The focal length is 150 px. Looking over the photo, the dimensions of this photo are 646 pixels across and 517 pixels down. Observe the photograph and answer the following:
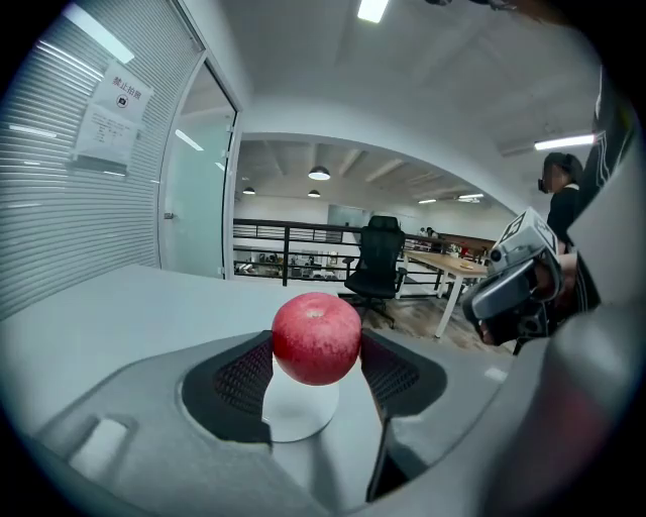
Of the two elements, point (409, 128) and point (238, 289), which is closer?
point (238, 289)

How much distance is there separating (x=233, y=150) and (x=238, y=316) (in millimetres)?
1983

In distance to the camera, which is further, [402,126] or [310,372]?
[402,126]

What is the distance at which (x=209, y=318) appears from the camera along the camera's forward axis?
28.7cm

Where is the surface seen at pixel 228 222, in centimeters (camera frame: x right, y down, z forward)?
(-110.8, -40.5, 162.5)

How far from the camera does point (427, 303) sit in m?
1.999

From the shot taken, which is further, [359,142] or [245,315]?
[359,142]

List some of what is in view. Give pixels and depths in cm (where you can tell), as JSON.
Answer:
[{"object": "apple", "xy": [317, 338], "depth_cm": 8.0}, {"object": "plate", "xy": [300, 412]}]

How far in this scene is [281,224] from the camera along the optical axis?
200.5 centimetres

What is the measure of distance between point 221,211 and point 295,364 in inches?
76.43

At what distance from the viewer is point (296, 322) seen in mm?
86

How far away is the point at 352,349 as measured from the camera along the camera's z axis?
0.086m

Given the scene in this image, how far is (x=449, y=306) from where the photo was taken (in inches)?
47.23

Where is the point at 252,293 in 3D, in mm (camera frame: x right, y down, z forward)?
(-215, 114, 444)

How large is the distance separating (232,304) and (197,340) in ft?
0.493

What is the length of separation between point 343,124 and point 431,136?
155.8 cm

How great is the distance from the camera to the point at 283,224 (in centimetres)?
200.7

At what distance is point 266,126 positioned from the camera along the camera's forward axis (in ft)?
5.148
